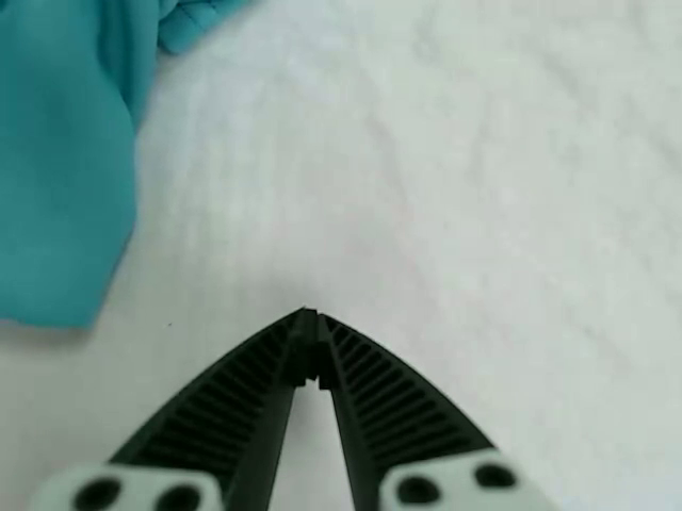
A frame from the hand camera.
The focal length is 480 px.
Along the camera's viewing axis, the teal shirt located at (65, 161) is 12.4 cm out.
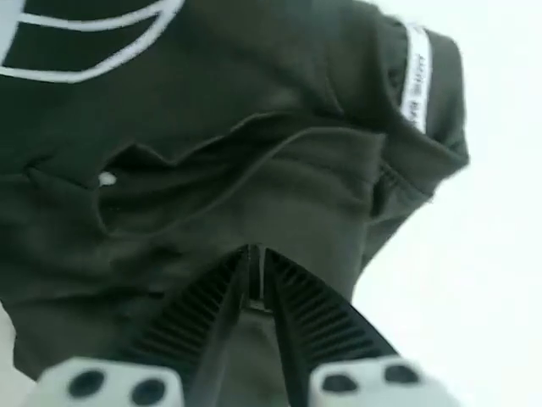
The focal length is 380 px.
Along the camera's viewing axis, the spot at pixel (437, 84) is 13.4 cm out.
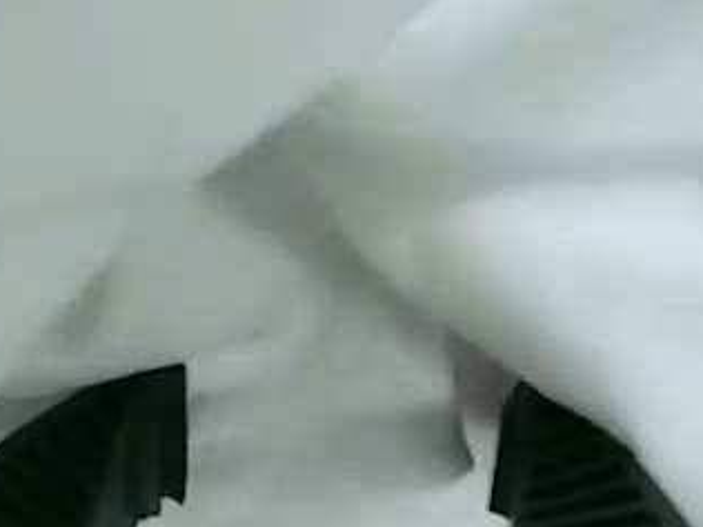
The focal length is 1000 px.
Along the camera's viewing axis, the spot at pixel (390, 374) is 12.4 cm out.
